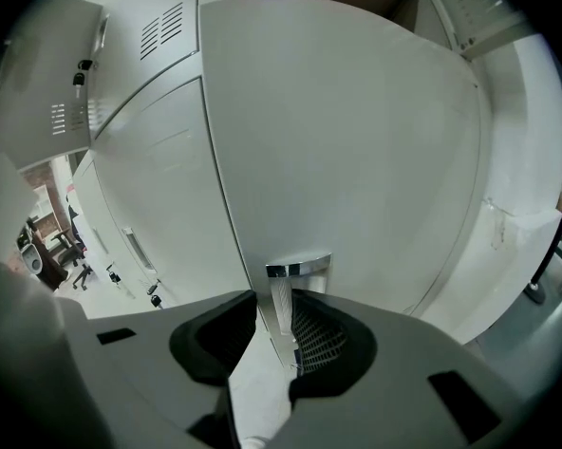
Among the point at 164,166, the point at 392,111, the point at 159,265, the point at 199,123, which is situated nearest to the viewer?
the point at 392,111

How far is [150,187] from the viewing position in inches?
5.45

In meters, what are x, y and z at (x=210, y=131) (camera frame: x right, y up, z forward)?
(-0.063, 0.083, 0.106)

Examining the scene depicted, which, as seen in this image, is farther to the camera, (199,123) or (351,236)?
(351,236)

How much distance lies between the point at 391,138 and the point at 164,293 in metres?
0.47

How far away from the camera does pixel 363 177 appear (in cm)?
11.1

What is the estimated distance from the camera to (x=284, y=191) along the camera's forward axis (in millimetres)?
125

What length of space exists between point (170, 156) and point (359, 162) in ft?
0.60

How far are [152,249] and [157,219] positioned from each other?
0.08 meters

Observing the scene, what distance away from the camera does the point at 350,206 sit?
0.12m

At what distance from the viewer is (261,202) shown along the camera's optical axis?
0.13 meters

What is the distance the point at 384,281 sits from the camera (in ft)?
0.54

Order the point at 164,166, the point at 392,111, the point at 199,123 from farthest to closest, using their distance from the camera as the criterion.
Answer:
the point at 164,166, the point at 199,123, the point at 392,111

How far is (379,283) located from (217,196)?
0.23 metres

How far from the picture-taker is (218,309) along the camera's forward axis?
65mm

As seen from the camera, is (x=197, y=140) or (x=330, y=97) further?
(x=197, y=140)

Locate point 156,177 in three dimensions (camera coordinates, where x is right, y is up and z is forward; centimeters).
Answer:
(-14.8, 5.5, 13.1)

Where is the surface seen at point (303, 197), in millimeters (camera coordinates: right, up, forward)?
(20, 24, 126)

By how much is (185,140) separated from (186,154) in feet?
0.04

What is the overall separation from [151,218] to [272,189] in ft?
0.60

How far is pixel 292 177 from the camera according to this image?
11.8 centimetres

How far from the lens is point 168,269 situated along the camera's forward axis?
21.0 centimetres
